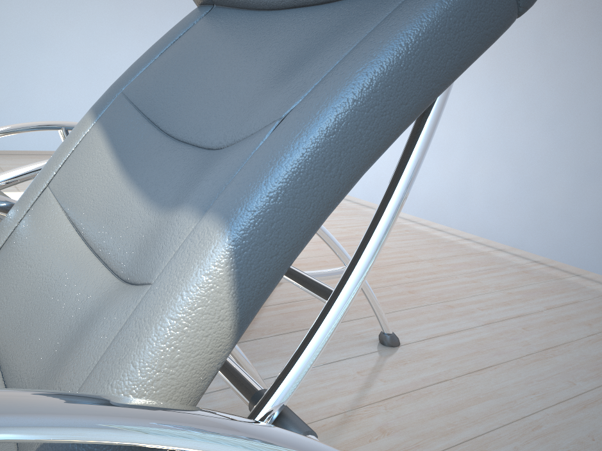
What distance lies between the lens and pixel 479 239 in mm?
3546

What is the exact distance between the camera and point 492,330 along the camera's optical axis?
2.18m

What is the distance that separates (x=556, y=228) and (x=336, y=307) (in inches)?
113

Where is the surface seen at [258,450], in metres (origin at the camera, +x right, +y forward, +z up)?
(-0.03, 0.47, -0.18)

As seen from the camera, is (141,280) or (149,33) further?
(149,33)

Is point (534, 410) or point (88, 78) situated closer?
point (534, 410)

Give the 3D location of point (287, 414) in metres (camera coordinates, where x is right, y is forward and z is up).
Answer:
(-0.01, 0.58, -0.19)

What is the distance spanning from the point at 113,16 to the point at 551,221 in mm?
4717

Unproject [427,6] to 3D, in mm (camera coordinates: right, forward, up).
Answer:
(118, 527, 203)

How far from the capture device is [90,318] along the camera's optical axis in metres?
0.62

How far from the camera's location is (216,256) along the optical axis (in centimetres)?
48

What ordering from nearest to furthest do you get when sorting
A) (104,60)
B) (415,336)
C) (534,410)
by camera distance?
1. (534,410)
2. (415,336)
3. (104,60)

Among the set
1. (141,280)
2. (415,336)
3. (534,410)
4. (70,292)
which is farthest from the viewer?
(415,336)

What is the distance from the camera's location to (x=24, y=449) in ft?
1.79

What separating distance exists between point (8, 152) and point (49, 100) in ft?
2.09

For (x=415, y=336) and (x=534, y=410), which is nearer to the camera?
(x=534, y=410)

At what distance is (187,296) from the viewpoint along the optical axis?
0.47m

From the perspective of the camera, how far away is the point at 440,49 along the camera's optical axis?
53 cm

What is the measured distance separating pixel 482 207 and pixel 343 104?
3.20 metres

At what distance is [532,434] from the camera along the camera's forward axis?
1.50m

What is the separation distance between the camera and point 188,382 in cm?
48

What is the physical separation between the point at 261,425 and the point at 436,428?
3.77ft

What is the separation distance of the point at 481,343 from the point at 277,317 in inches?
29.6
